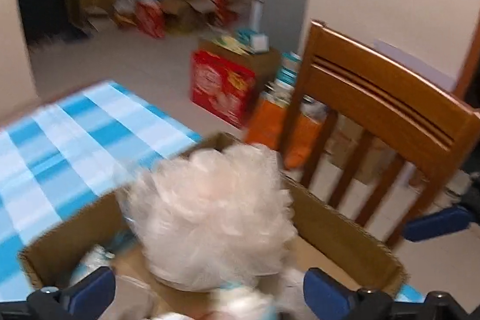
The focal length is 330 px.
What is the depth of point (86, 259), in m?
0.271
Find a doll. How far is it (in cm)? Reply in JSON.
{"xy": [244, 316], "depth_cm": 21.6}
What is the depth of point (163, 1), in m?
2.593
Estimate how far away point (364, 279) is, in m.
0.293
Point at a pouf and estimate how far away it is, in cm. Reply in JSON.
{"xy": [209, 216], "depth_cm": 22.6}
